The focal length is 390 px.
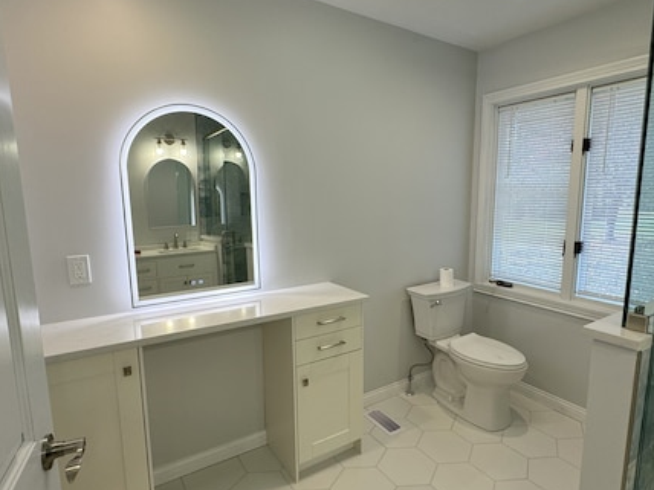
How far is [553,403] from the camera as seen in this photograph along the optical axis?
8.37 ft

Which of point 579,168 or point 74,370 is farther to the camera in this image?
point 579,168

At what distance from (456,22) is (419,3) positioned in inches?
13.7

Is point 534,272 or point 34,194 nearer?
point 34,194

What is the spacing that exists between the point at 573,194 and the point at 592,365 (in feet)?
5.07

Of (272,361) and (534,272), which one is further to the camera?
(534,272)

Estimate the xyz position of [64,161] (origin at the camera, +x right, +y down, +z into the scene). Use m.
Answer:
(-1.07, -0.34, 1.69)

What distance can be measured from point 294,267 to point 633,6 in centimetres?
233

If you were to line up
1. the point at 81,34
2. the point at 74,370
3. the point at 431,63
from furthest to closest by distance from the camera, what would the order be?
1. the point at 431,63
2. the point at 81,34
3. the point at 74,370

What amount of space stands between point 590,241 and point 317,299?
178cm

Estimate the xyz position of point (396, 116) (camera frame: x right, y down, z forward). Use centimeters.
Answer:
(47, -83, 256)

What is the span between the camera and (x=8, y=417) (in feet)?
2.17

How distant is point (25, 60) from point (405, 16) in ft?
6.22

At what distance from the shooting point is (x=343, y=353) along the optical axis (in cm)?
204

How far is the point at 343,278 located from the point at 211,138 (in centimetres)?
110

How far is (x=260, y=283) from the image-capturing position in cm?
218

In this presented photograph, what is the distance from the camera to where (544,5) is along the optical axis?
2152 mm

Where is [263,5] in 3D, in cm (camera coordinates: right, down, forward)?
(-31, -122, 206)

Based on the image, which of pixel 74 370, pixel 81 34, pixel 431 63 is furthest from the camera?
pixel 431 63

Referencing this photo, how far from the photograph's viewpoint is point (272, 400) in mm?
2172

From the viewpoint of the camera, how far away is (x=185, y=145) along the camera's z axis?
1.95 m

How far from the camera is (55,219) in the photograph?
1.69 metres

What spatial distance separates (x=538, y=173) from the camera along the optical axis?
2631 mm
